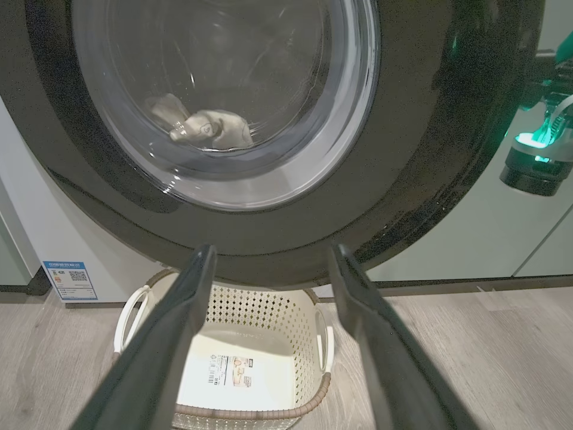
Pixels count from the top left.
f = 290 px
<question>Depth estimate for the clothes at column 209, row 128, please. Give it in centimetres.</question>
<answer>43.2 centimetres</answer>
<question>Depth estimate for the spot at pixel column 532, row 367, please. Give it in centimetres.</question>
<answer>62.2 centimetres</answer>
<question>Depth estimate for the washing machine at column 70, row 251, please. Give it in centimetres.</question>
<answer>45.3 centimetres</answer>
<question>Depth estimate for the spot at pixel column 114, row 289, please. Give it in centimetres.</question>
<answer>53.0 centimetres</answer>
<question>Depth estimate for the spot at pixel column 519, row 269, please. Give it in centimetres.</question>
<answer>71.0 centimetres</answer>
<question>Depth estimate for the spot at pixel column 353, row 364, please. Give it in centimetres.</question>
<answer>56.2 centimetres</answer>
